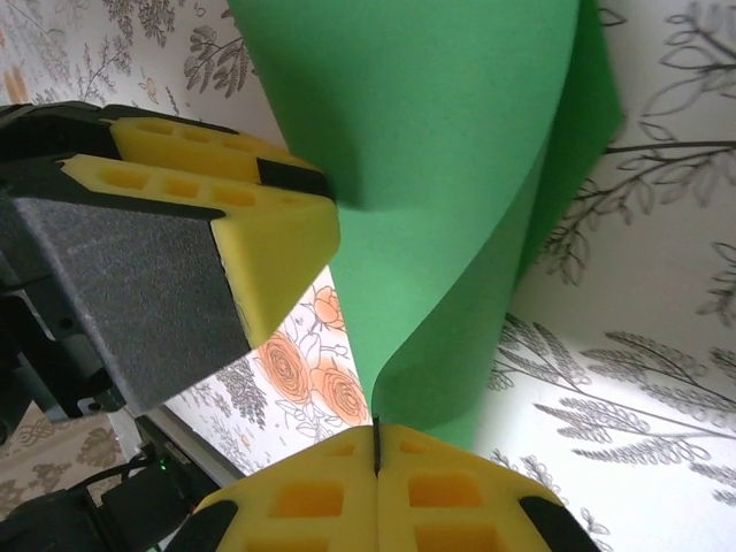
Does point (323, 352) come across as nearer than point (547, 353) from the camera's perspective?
No

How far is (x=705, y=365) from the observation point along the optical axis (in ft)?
0.28

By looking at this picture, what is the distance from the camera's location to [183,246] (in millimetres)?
90

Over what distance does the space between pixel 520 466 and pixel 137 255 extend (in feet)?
0.37

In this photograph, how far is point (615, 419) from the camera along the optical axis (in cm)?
10.1

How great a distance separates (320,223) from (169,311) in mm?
41

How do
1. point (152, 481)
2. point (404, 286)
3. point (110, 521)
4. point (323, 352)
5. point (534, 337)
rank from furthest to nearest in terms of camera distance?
1. point (152, 481)
2. point (110, 521)
3. point (323, 352)
4. point (404, 286)
5. point (534, 337)

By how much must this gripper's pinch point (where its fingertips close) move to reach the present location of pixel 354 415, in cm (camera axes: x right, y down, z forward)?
(-0.8, 2.0, 8.5)

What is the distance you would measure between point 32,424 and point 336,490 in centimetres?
72.0

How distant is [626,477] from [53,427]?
0.74 meters

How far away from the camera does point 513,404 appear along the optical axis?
0.12 metres

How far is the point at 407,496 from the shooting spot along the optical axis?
6.4 cm

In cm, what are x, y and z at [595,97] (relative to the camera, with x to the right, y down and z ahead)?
(4.1, -3.3, 8.1)

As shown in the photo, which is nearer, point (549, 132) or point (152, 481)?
point (549, 132)

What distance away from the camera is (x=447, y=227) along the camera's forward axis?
0.11 metres

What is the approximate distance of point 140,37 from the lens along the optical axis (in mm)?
195

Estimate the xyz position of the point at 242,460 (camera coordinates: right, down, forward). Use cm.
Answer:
(-8.6, 12.3, 29.8)

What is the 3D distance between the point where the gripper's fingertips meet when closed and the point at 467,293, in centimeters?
4.2

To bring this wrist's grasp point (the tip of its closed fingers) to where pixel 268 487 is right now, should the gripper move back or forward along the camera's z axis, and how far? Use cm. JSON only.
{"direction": "back", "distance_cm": 2.6}

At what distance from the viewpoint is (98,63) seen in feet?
0.78

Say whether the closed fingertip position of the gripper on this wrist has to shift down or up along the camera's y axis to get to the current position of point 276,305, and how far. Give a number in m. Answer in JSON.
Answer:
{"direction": "up", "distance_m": 0.028}

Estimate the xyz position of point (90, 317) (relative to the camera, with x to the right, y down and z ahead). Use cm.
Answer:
(-5.8, 0.9, 9.2)

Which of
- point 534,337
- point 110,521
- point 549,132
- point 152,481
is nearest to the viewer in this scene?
point 549,132

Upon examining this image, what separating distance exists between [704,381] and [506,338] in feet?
0.14

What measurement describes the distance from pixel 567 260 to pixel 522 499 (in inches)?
2.08

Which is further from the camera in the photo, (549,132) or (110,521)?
(110,521)

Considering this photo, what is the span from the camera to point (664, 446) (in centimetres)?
9.5
